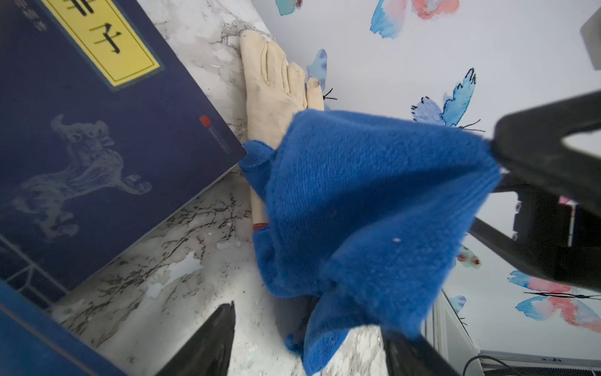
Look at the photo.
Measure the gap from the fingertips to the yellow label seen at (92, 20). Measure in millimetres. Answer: around 181 millimetres
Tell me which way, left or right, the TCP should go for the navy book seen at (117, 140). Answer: left
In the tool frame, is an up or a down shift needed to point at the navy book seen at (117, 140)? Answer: up
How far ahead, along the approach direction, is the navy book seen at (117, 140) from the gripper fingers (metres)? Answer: around 0.054 metres
